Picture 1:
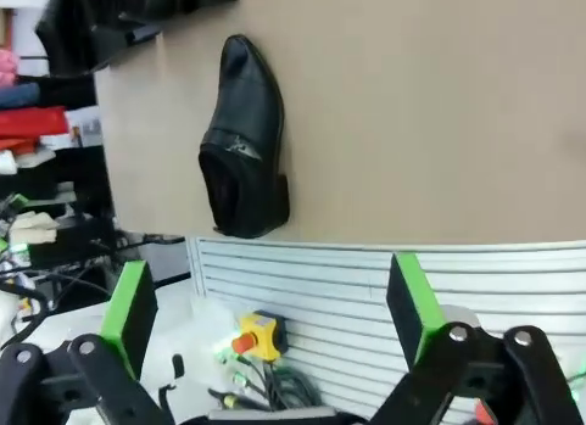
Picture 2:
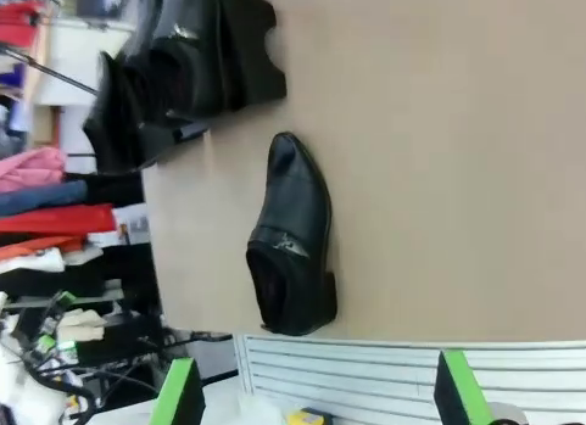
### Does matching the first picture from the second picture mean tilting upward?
No.

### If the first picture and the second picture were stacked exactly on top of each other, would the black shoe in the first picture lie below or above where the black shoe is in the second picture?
Above.

